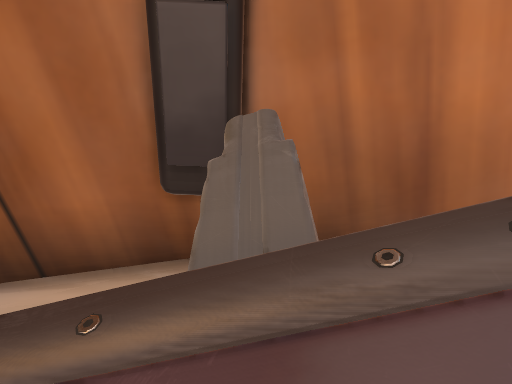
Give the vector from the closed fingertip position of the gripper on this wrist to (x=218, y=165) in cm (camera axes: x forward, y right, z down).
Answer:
(-4.3, -1.3, 1.4)

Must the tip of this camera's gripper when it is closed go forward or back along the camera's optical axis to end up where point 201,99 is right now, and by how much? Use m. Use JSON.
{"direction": "forward", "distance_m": 0.051}

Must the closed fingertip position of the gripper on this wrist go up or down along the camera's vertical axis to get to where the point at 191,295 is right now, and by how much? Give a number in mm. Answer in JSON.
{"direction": "down", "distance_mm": 39}

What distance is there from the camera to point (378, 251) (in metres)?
0.070

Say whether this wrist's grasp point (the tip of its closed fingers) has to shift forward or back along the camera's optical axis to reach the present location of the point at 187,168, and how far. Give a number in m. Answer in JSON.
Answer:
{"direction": "forward", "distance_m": 0.076}

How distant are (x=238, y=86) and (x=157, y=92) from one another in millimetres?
44

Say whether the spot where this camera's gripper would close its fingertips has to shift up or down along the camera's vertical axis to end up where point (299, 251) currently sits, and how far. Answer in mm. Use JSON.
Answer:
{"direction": "down", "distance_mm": 32}

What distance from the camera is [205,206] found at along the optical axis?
0.396ft

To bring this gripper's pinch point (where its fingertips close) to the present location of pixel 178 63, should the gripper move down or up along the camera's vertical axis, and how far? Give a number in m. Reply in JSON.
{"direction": "up", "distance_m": 0.044}

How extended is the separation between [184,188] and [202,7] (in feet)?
0.343

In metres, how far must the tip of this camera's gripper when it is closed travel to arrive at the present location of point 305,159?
0.096

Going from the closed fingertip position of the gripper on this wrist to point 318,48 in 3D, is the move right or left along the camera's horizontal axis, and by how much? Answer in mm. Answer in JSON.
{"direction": "right", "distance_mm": 34}

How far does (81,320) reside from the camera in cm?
7.6

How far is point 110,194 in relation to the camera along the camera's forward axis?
29.2cm

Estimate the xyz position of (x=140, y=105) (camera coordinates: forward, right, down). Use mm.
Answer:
(260, -68, -51)

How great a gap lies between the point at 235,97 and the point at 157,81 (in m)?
0.042

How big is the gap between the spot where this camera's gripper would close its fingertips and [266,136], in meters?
0.034

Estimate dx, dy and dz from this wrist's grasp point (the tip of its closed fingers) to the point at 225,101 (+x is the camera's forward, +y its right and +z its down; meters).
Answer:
(0.052, -0.017, -0.026)

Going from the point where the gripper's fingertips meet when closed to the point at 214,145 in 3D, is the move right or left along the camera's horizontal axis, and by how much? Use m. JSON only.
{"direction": "left", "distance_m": 0.024}

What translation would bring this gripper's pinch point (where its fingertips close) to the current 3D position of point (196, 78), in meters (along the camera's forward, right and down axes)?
(0.045, -0.032, -0.037)
